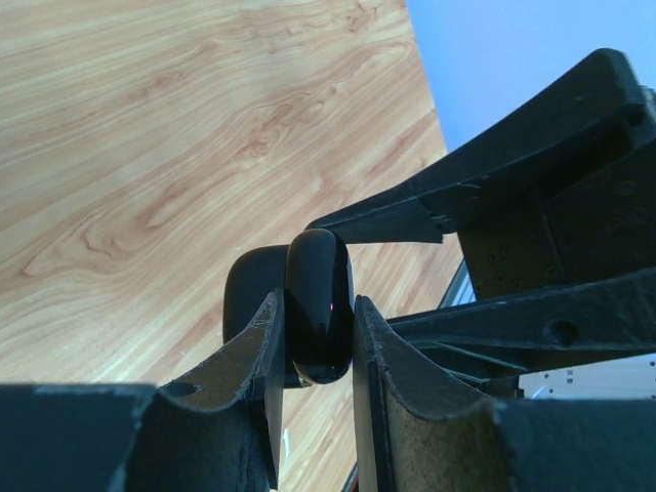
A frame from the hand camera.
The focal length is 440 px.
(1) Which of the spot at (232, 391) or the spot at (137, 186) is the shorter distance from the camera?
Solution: The spot at (232, 391).
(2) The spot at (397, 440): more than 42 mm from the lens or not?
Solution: Yes.
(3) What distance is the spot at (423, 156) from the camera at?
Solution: 692 mm.
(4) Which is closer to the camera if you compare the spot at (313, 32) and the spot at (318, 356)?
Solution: The spot at (318, 356).
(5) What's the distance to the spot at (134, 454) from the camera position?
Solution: 33 mm.
